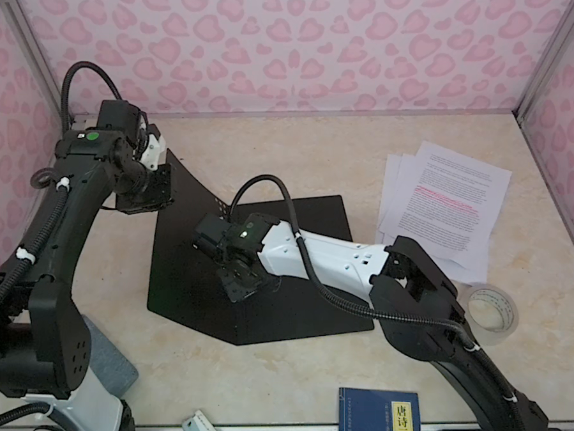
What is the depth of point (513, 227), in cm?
102.5
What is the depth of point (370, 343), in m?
0.870
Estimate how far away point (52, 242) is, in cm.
48.9
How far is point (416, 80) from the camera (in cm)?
119.4
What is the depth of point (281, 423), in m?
0.787
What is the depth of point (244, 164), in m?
1.136
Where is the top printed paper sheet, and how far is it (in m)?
(456, 201), 1.067 m
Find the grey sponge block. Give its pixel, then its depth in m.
(115, 371), 0.807 m
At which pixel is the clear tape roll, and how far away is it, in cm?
(491, 314), 90.3 cm
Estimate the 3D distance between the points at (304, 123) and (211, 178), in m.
0.286
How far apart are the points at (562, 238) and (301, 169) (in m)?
0.579
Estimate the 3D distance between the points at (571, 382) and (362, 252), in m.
0.548
